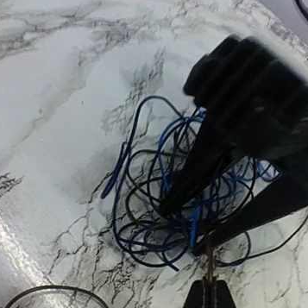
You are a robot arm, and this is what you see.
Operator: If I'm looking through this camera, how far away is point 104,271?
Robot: about 16.3cm
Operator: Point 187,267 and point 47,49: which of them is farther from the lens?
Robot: point 47,49
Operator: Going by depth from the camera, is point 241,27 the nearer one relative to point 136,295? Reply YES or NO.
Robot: NO
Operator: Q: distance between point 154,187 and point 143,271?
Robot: about 6.0cm
